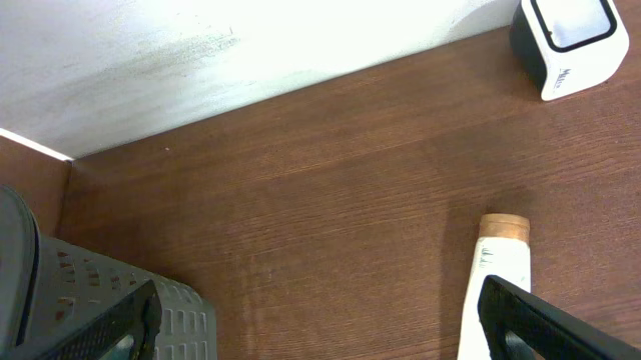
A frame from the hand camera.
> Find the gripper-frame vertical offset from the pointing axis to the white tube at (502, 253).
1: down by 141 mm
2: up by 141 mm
1
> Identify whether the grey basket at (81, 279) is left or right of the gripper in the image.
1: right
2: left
2
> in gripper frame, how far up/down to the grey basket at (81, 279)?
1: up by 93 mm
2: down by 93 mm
2
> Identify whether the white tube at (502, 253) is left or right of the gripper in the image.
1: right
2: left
1
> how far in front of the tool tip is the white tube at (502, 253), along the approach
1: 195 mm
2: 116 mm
1
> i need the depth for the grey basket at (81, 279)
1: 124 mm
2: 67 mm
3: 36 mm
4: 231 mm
4
